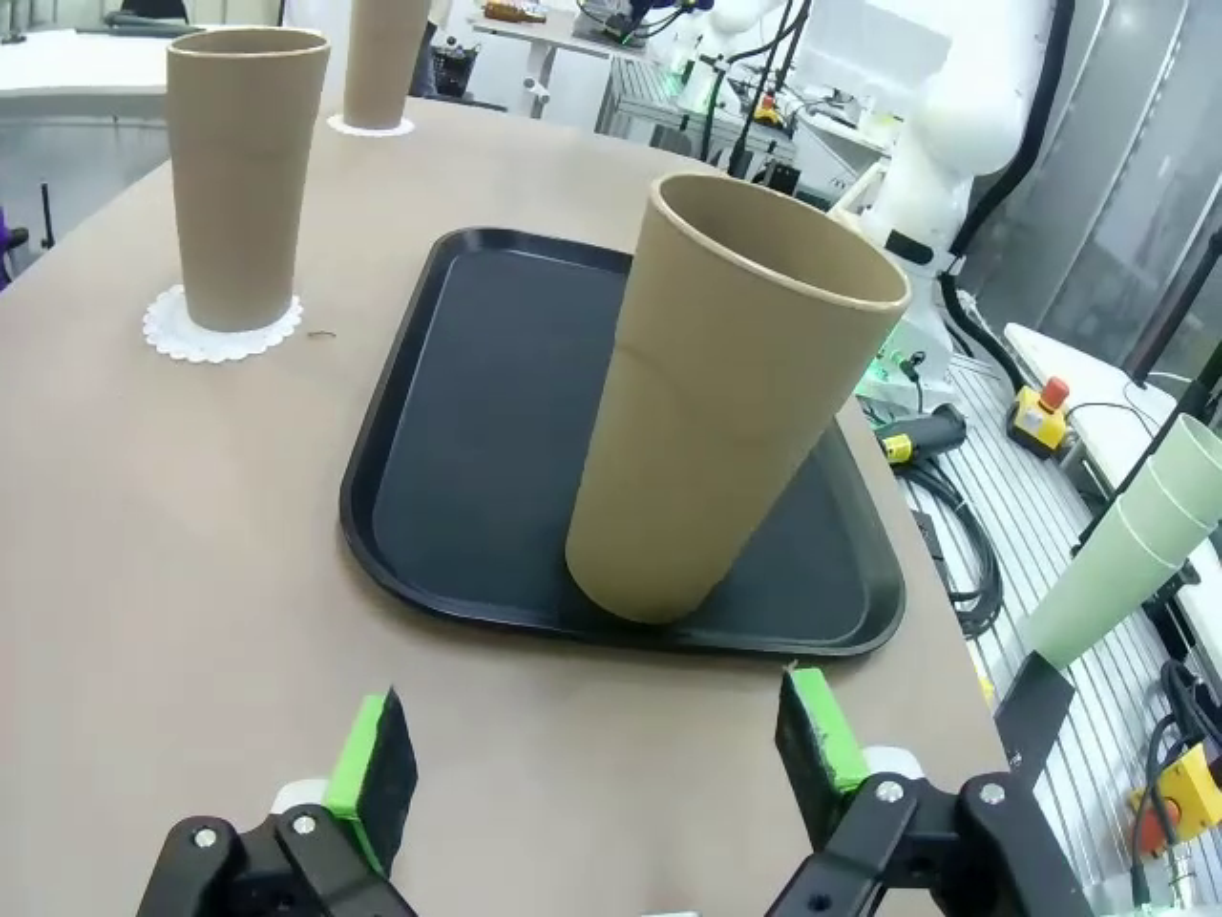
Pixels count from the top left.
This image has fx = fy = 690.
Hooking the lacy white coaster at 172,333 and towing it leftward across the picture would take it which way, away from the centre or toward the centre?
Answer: away from the centre
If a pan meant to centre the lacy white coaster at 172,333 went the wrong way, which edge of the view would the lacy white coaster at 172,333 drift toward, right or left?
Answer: left
